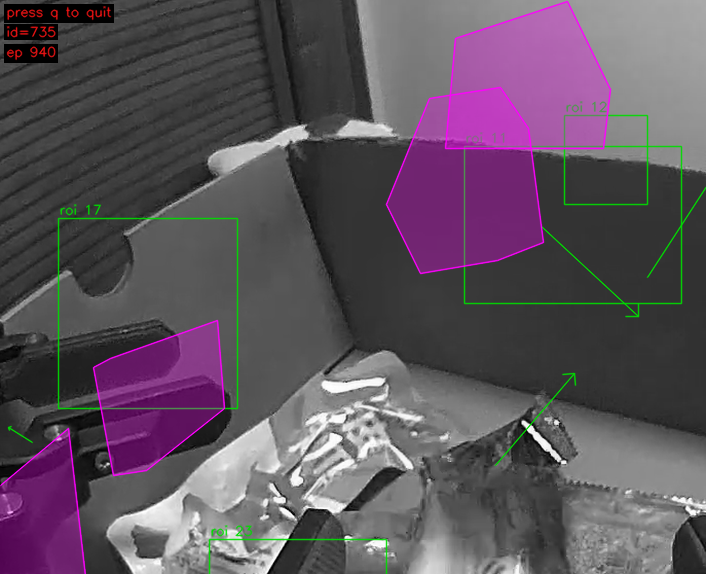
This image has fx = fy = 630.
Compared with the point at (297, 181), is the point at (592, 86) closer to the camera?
no
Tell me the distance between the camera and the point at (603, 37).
1665mm
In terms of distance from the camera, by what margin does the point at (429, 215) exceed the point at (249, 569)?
90mm
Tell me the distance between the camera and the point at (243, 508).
227mm
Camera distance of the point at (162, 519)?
251mm
